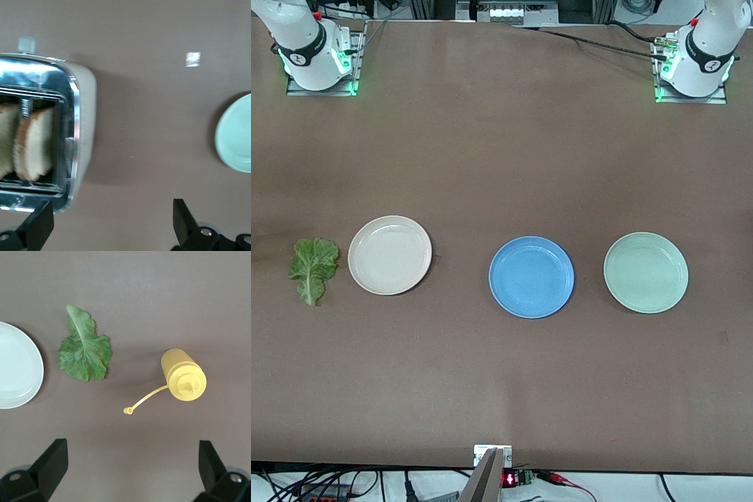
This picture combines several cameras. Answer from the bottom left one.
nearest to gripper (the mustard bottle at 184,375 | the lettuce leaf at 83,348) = mustard bottle
